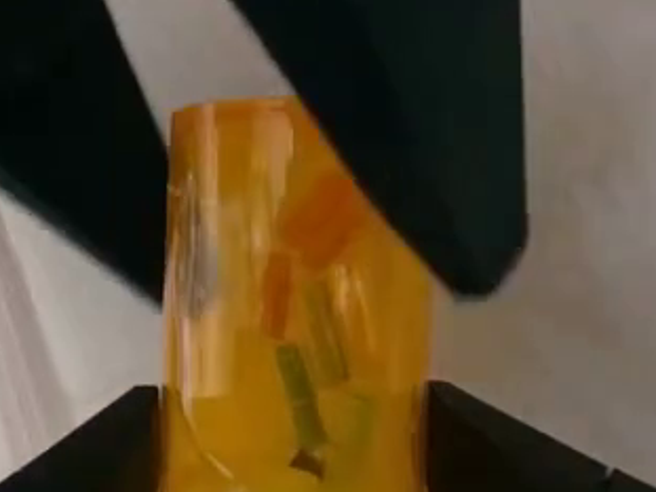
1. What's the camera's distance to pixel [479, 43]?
The camera is 7.5 cm from pixel [479, 43].
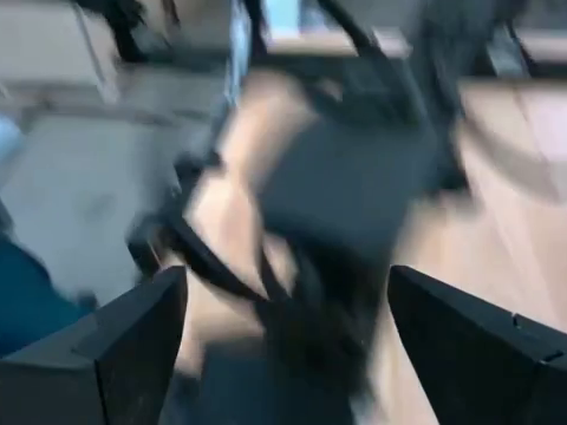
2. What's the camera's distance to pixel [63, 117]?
The camera is 213.0 cm from pixel [63, 117].
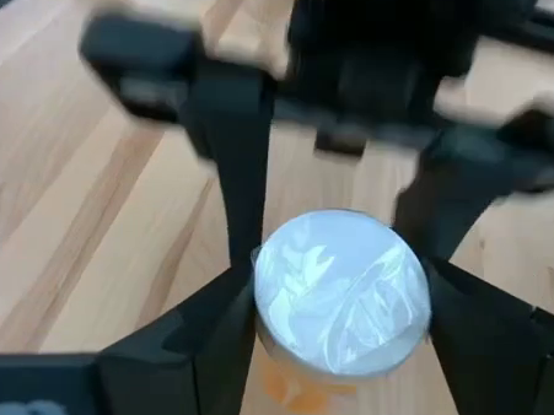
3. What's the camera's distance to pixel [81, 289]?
The camera is 21.5 cm from pixel [81, 289].
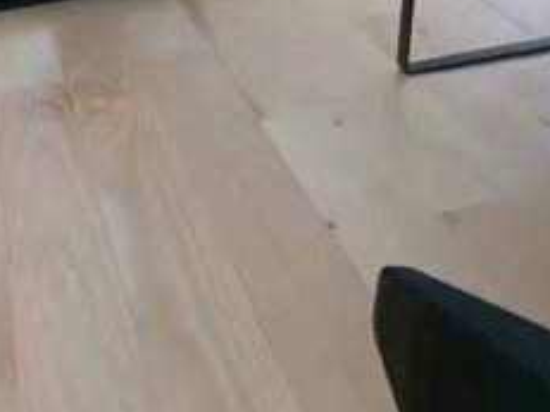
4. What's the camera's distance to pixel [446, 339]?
The camera is 9.4 cm from pixel [446, 339].
